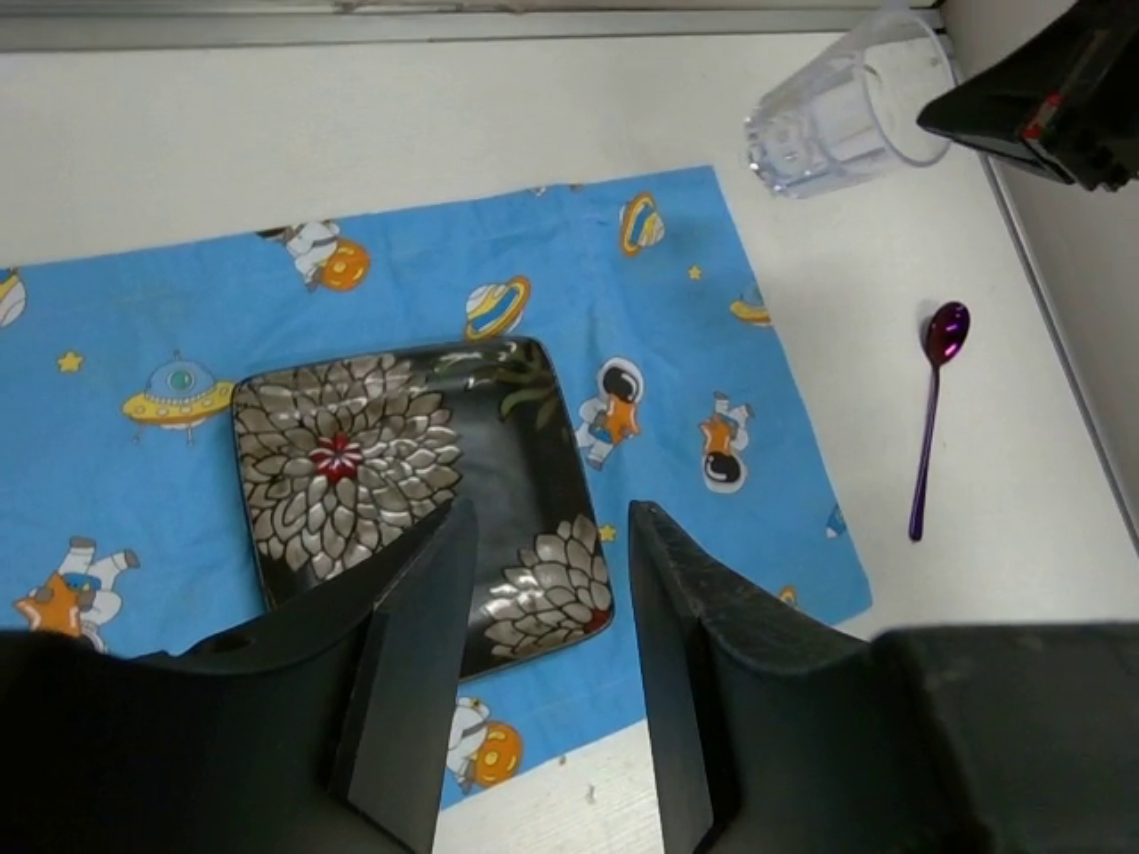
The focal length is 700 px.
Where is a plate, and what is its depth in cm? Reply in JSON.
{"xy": [353, 445], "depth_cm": 40.4}
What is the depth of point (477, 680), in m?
0.41
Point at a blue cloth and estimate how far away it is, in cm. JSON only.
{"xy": [129, 346], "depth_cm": 38.4}
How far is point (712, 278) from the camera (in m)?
0.53
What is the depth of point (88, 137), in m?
0.40
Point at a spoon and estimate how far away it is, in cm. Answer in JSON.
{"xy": [947, 330], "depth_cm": 57.9}
